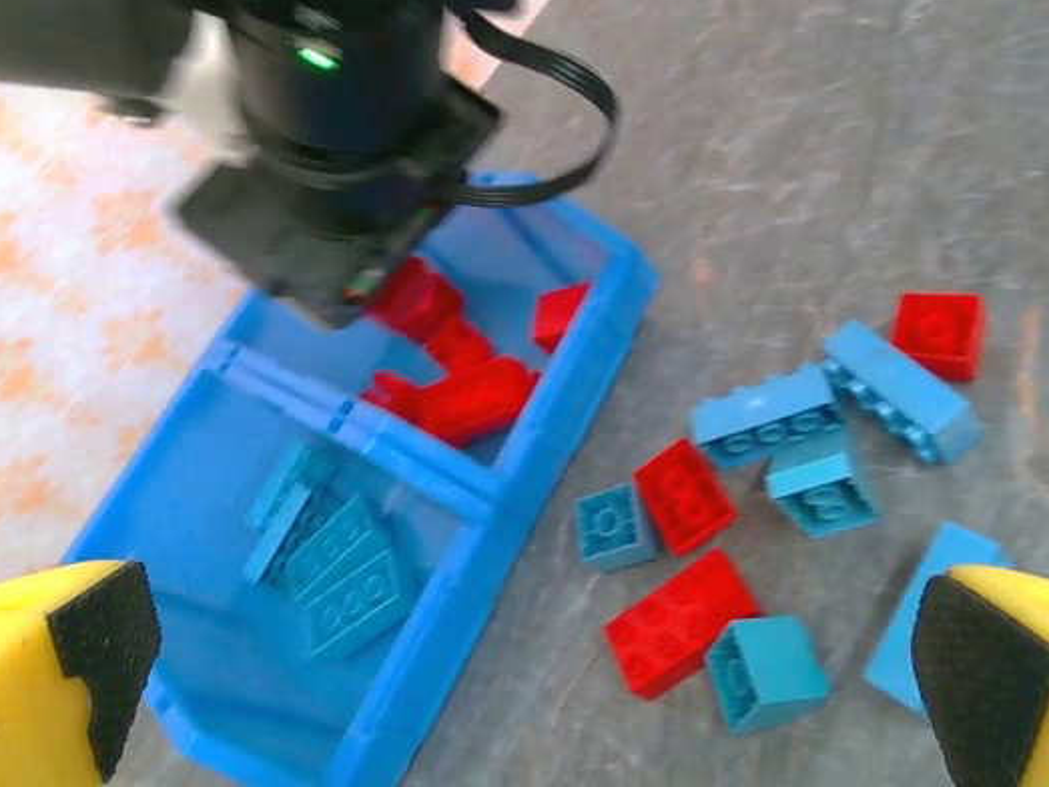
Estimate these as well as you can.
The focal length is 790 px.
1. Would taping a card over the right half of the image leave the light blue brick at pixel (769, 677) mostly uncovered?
no
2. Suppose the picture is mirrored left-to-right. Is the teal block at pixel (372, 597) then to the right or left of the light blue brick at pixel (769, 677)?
right
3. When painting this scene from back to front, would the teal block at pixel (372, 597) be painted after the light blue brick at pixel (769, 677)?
no
